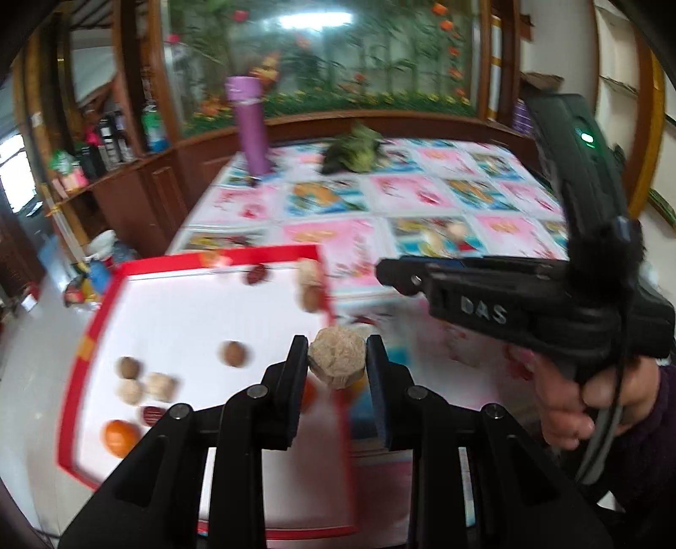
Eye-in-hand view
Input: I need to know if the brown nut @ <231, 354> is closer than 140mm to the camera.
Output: no
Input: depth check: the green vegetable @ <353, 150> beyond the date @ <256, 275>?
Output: yes
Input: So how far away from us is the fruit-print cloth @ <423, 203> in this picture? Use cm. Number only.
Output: 38.2
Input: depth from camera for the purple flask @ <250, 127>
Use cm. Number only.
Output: 43.1
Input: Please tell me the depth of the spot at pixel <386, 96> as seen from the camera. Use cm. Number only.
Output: 111.8
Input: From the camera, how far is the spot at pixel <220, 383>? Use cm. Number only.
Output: 18.3
